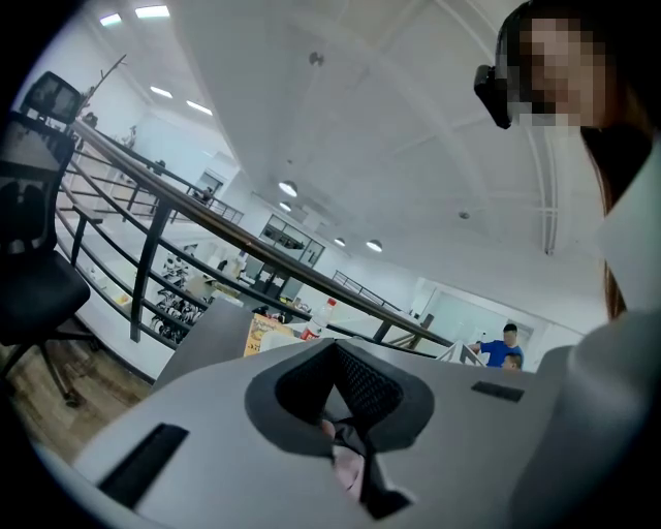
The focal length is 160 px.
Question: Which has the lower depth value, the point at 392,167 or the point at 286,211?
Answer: the point at 392,167

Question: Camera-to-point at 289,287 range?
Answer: 842 cm

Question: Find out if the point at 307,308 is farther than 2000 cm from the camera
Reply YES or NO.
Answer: NO

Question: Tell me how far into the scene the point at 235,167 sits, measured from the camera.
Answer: 409 cm

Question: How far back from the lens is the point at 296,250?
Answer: 682 cm

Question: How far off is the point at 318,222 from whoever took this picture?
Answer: 662 cm

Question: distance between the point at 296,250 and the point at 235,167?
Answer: 399 cm

